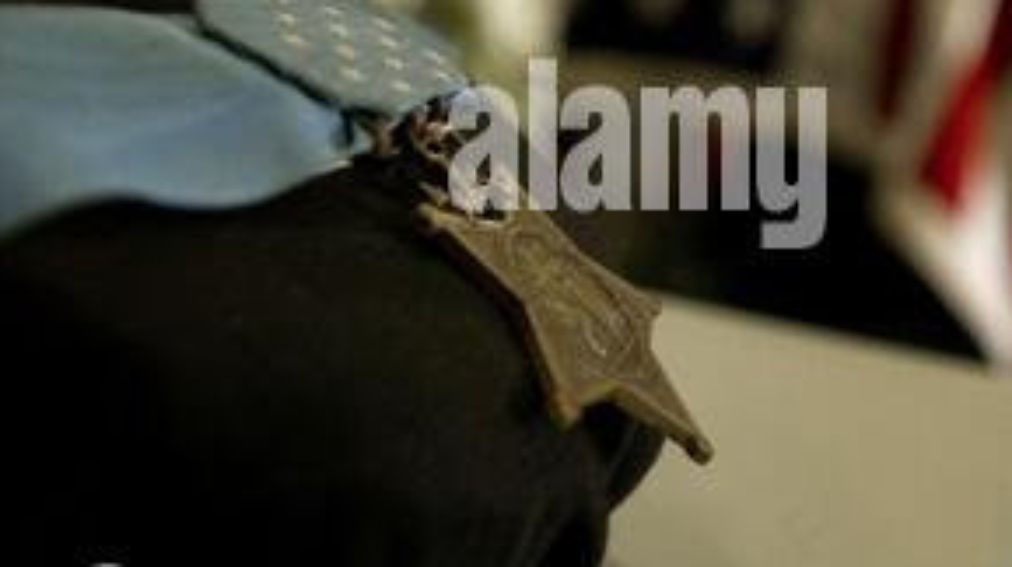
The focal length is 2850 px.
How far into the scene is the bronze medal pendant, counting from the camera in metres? 0.351 metres
